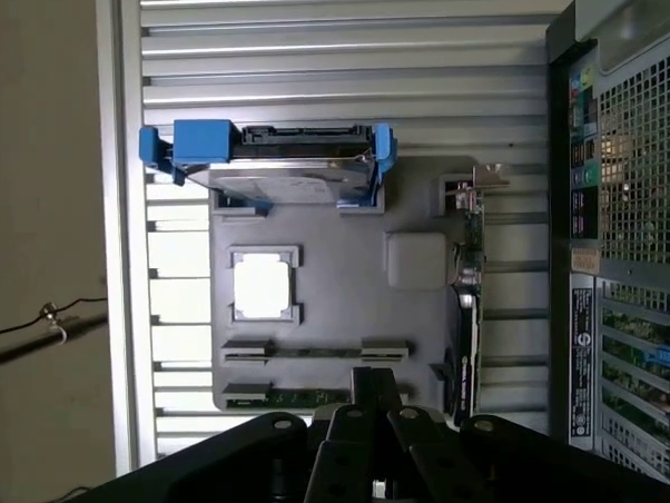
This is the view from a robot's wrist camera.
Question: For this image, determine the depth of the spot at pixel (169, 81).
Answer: Roughly 36.7 cm.

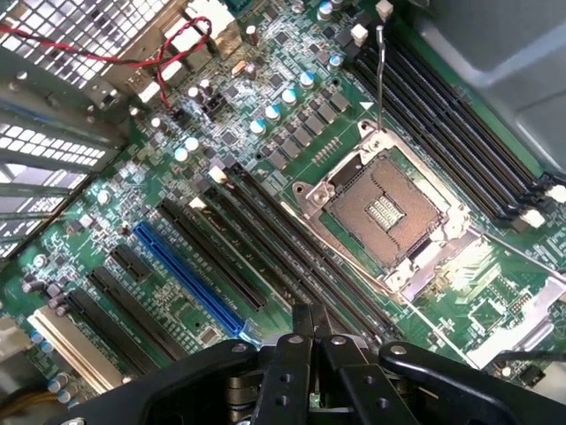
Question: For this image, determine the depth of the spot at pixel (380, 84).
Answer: Roughly 17.4 cm.

